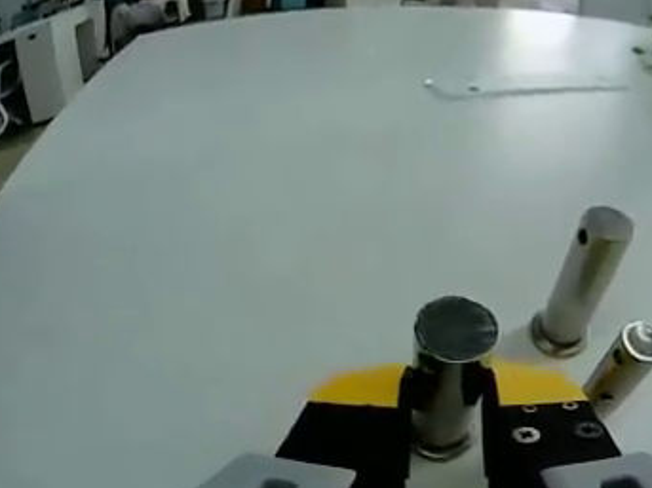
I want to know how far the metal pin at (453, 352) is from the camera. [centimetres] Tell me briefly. 8.9 centimeters.
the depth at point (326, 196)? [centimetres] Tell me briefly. Approximately 24.4 centimeters.
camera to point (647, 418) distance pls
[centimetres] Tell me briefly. It's 11.1 centimeters away.
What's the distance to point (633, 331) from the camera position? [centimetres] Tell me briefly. 7.8 centimeters from the camera.
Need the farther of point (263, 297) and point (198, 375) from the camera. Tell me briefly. It's point (263, 297).
